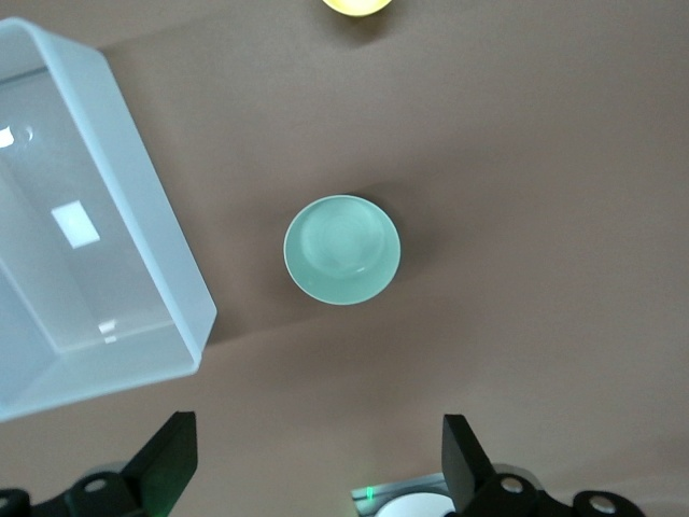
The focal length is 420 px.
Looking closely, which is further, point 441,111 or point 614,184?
point 614,184

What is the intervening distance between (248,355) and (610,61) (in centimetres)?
51.3

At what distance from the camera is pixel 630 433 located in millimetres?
586

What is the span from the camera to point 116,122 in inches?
15.18

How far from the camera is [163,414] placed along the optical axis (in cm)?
56.6

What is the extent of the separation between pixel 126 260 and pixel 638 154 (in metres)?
0.577

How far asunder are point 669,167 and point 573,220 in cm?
10.9

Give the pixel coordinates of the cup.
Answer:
(357, 3)

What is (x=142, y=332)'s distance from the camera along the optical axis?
1.685 ft

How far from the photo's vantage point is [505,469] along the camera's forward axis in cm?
60.9

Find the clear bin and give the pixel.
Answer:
(140, 248)

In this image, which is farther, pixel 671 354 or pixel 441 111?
pixel 671 354

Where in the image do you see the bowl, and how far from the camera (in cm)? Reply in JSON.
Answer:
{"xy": [342, 250], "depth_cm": 47.6}

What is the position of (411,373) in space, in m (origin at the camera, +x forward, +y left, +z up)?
(0.543, -0.083, -0.143)

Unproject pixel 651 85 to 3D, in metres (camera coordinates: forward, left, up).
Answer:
(0.413, -0.303, 0.177)

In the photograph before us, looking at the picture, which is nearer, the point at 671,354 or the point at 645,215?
the point at 645,215

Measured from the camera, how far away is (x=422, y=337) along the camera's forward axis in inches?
20.57

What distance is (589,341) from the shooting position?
52.7 centimetres

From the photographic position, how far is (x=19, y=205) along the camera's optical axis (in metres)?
0.453

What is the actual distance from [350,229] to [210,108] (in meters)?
0.191
